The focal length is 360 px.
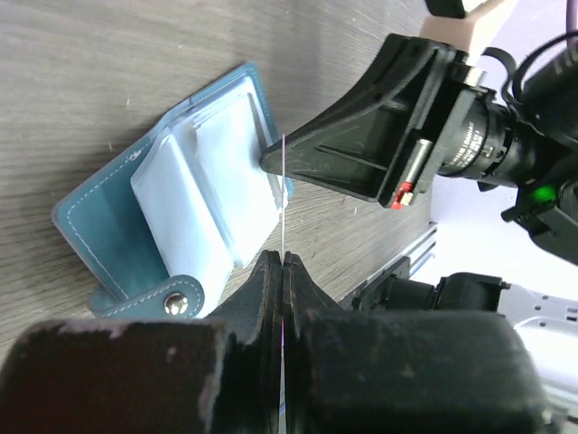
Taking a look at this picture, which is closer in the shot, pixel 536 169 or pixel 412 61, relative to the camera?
pixel 412 61

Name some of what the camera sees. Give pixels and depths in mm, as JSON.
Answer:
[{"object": "card holder", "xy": [99, 217], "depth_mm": 154}, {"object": "thin credit card", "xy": [283, 199], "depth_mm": 264}]

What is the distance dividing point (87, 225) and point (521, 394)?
6.29 inches

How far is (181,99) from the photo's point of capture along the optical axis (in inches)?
7.57

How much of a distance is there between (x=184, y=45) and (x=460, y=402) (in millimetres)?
206

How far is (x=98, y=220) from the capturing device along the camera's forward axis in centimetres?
15.3

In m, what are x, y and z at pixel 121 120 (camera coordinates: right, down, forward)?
(-0.079, -0.046, 0.166)

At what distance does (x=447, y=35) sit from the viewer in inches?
8.46

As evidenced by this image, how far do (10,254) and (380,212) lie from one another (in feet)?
1.32

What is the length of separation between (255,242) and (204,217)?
2.10 inches

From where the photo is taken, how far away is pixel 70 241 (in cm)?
14.4

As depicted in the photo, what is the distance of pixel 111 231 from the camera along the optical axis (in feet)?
0.52

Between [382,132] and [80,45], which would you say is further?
[382,132]

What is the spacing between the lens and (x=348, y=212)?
0.38 m

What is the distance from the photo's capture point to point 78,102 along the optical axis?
0.15 meters

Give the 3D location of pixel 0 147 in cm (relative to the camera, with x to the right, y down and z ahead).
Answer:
(-10.7, -2.6, 13.0)

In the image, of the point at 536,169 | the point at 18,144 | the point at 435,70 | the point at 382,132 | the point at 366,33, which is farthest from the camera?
the point at 366,33

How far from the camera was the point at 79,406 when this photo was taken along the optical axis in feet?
0.10
